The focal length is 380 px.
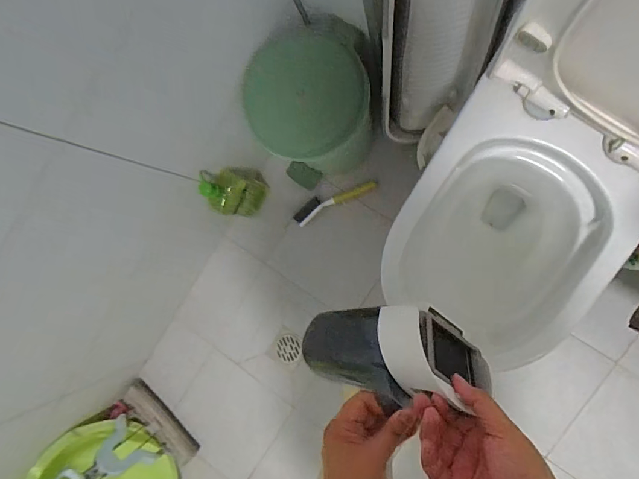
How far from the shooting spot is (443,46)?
782 mm

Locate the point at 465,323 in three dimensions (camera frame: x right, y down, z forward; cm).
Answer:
(29.0, 16.7, 73.2)

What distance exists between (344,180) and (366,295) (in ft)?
1.086

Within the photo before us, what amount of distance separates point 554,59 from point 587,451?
0.950 meters

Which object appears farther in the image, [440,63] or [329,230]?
[329,230]

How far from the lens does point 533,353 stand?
2.033 feet

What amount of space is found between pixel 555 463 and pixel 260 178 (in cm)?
105.4

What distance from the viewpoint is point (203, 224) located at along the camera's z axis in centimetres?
109.2

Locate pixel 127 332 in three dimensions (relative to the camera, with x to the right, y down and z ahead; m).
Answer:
(-0.505, 0.244, 1.028)

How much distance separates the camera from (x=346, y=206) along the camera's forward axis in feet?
3.469

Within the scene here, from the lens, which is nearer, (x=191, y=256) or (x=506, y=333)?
(x=506, y=333)

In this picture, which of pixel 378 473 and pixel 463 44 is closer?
pixel 378 473

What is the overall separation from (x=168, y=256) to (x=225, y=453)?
2.042 ft

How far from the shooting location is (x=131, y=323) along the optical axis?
103.2 cm

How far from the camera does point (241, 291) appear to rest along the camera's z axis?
3.809ft

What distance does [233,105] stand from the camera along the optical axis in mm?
929

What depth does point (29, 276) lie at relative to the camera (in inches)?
27.08

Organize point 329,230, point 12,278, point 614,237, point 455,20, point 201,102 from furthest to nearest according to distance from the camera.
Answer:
point 329,230 > point 201,102 > point 455,20 > point 12,278 > point 614,237

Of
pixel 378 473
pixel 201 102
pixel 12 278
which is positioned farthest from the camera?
pixel 201 102

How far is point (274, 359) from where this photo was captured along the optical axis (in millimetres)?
1152

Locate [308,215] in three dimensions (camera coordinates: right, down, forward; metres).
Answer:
(-0.029, -0.069, 1.069)

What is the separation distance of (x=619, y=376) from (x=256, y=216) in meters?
1.032

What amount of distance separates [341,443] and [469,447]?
115 mm
